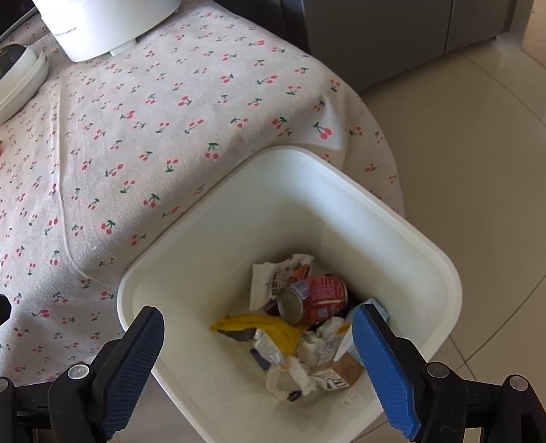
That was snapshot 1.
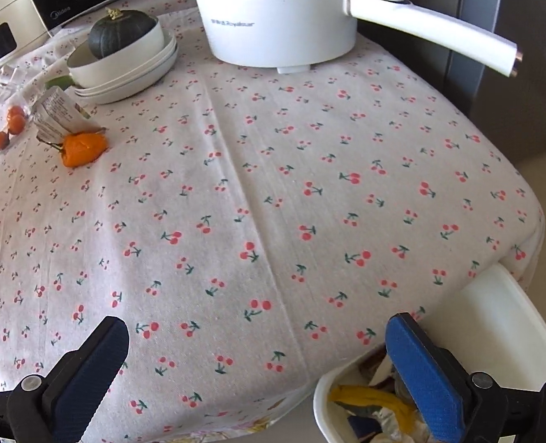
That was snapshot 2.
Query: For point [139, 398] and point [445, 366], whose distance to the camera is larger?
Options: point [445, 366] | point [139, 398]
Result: point [139, 398]
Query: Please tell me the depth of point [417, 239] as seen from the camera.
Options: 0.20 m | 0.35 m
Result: 0.20 m
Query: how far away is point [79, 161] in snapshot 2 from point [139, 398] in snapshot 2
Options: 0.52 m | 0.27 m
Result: 0.27 m
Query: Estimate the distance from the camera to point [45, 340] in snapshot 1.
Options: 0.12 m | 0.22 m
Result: 0.22 m
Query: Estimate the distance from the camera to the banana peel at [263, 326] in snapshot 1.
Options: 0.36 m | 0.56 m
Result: 0.36 m
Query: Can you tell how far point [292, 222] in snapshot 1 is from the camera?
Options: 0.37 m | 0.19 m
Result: 0.37 m
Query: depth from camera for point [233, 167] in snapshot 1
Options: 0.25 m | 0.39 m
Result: 0.25 m
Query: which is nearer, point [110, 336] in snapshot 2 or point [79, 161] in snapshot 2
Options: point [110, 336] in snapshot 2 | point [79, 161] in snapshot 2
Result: point [110, 336] in snapshot 2
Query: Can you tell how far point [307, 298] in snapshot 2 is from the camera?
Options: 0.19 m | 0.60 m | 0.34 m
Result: 0.19 m
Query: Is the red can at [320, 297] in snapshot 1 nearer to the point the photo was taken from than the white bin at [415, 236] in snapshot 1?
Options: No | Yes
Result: No
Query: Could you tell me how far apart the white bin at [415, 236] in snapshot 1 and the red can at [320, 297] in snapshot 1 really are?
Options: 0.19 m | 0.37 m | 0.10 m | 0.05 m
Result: 0.19 m
